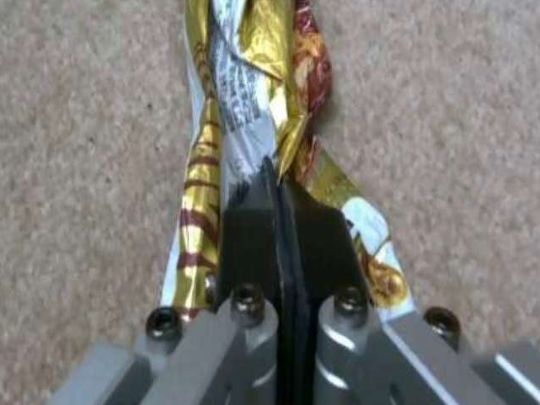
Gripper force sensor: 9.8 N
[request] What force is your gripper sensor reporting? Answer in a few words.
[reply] It reads 9.8 N.
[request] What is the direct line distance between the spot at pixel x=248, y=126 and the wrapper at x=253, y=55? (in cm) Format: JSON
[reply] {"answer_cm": 2.0}
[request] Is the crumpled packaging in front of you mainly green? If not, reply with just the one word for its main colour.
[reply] Gold
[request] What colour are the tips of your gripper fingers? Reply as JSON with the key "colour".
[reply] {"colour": "black"}
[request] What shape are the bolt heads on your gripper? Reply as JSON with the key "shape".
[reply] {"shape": "round"}
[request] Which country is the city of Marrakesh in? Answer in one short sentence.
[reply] Marrakesh is in Morocco.
